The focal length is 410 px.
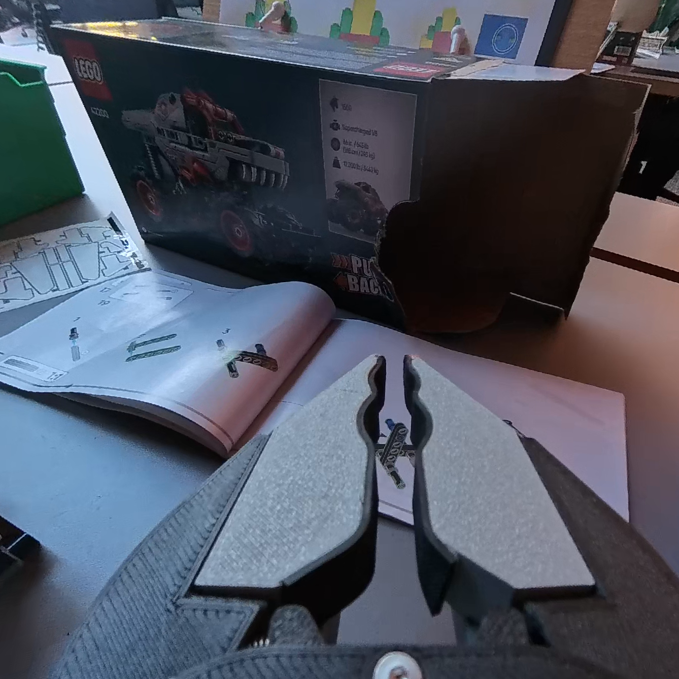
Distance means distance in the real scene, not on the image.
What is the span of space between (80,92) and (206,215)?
0.108 meters

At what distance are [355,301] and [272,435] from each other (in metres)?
0.208

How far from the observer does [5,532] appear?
0.178 m

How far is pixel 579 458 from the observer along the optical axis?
0.633 ft

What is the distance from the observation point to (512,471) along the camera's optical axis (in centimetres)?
7.8

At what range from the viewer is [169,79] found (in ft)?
0.931

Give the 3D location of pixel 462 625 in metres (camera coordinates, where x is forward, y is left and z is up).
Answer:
(0.137, -0.047, -0.111)

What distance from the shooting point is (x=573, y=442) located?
0.660 ft

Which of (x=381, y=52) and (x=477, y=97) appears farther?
(x=381, y=52)

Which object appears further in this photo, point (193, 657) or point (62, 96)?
point (62, 96)

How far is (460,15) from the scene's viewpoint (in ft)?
1.041

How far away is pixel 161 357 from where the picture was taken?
24.2 cm

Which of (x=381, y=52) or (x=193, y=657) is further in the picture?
(x=381, y=52)

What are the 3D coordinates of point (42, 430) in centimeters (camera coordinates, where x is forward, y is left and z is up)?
(23.8, 15.5, -5.3)

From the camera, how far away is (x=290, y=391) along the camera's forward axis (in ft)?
0.789

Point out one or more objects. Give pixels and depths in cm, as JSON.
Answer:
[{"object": "box", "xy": [251, 153], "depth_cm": 27.7}, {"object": "open booklet", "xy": [162, 343], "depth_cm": 25.8}]

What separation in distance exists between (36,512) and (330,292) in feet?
0.672

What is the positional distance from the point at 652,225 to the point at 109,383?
0.494 meters
